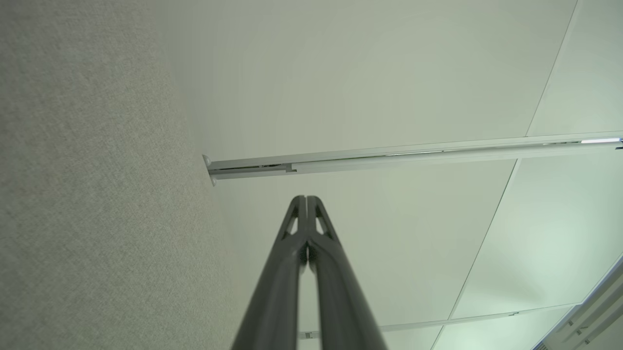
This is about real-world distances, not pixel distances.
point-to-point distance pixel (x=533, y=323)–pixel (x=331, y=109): 188.9 cm
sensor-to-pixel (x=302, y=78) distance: 62.5 cm
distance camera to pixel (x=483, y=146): 78.1 cm
